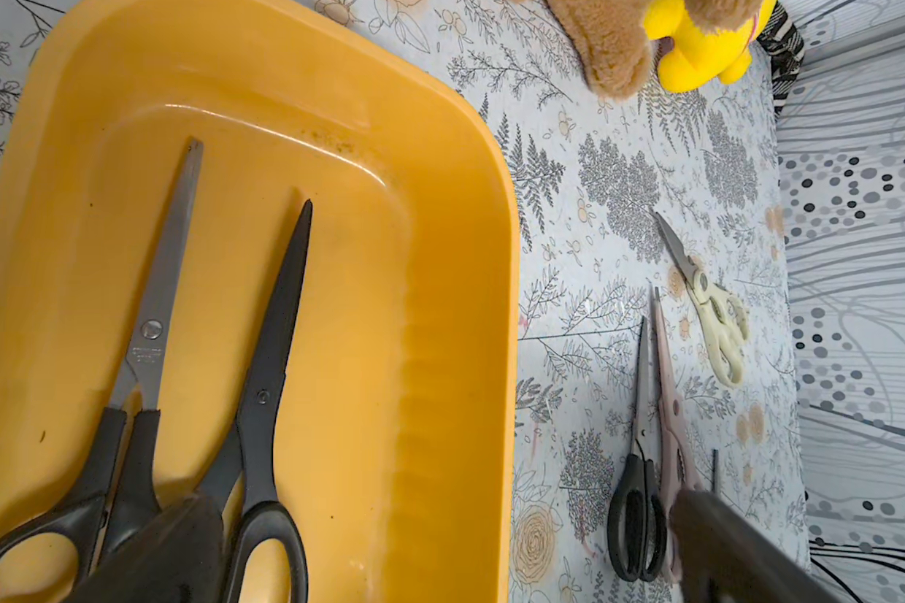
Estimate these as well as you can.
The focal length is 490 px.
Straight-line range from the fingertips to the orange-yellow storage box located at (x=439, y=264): 5.6 in.
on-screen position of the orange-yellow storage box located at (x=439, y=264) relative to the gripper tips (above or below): Above.
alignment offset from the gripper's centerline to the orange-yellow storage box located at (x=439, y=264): Right: 0.1 in, down: 1.1 in.
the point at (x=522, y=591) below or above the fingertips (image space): Below.
